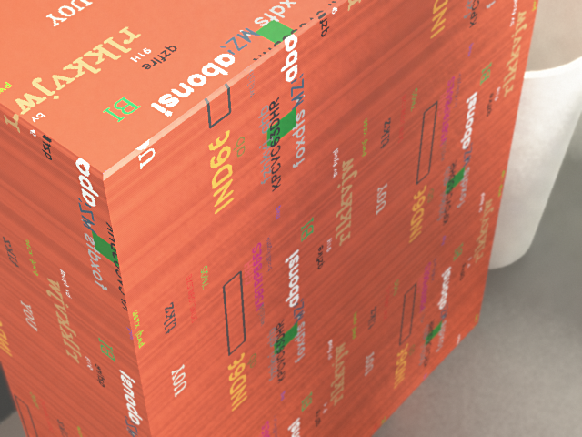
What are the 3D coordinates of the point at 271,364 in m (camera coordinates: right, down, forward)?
(-0.005, 0.039, 0.305)

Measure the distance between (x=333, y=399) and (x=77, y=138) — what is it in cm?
16.8

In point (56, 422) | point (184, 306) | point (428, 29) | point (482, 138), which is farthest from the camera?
point (482, 138)

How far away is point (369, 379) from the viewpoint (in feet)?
1.221

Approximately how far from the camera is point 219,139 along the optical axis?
0.230 metres

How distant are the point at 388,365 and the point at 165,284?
0.154 m

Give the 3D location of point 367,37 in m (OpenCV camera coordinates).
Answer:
(0.017, -0.041, 0.257)

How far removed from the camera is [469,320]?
42.6cm

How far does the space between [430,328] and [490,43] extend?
0.392 feet

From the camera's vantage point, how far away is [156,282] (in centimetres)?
23.9

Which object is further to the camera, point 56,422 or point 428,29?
point 56,422

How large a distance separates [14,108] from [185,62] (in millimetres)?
35

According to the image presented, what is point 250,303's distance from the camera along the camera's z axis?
0.277 metres

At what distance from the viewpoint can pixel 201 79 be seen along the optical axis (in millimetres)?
224

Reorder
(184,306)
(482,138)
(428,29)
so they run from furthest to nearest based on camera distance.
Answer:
(482,138) > (428,29) > (184,306)

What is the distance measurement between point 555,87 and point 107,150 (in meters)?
0.205

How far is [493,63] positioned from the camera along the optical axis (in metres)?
0.321

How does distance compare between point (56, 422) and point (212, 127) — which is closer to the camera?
point (212, 127)

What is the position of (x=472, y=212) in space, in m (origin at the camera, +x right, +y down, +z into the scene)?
(0.059, -0.002, 0.369)

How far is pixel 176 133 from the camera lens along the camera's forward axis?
0.713 feet

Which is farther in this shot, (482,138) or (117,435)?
(482,138)

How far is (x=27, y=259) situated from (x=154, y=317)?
0.035 meters

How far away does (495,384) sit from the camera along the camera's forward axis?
16.49 inches
